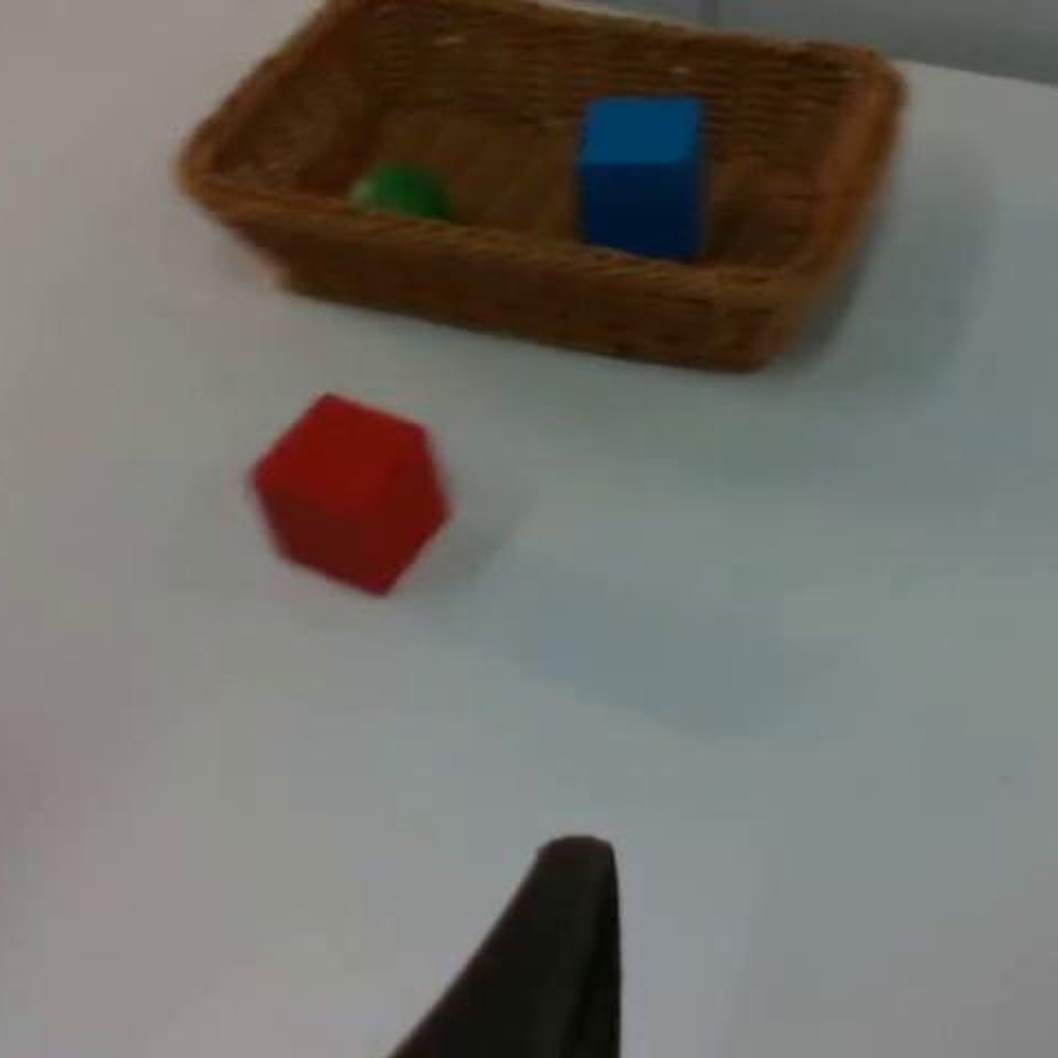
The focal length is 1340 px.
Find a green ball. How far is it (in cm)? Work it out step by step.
Location: (402, 188)
Endpoints: (360, 180), (447, 197)
Size in the image = sqrt((447 - 360)^2 + (197 - 180)^2) = 89 px
True size ≈ 3.7 cm
Distance from the camera = focal length * true size / size in the image = 1340 * 3.7 / 89 = 55.7 cm
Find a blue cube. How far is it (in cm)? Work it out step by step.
Location: (642, 144)
Endpoints: (578, 179), (704, 179)
Size in the image = 704 - 578 = 126 px
True size ≈ 5.2 cm
Distance from the camera = focal length * true size / size in the image = 1340 * 5.2 / 126 = 55.3 cm
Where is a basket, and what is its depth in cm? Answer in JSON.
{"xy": [470, 89], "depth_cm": 67.1}
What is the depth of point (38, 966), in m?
0.409
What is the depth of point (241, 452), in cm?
55.0
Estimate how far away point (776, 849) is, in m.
0.425
